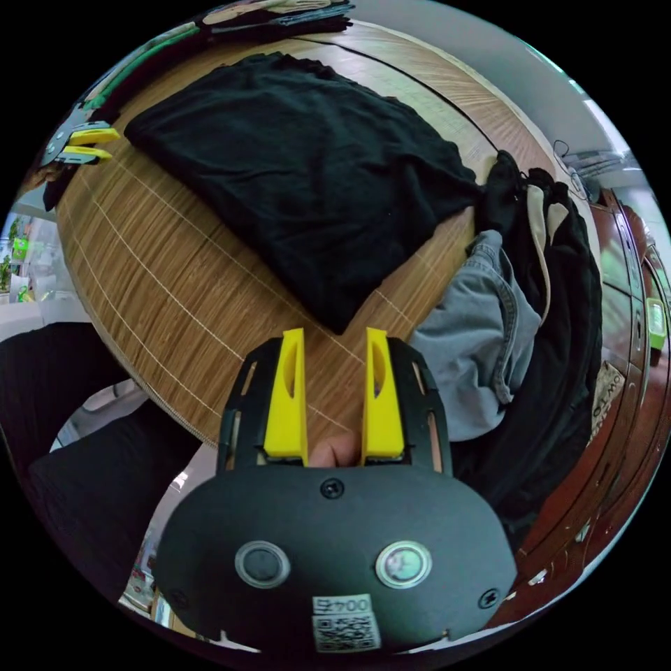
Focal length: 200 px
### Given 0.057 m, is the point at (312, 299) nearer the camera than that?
no

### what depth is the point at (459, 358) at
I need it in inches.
6.1 in

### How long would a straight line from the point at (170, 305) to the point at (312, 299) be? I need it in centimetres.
13.1 cm

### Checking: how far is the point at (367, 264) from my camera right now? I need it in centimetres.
14.6 cm

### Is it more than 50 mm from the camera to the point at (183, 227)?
yes

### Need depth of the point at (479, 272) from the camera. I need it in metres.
0.151 m

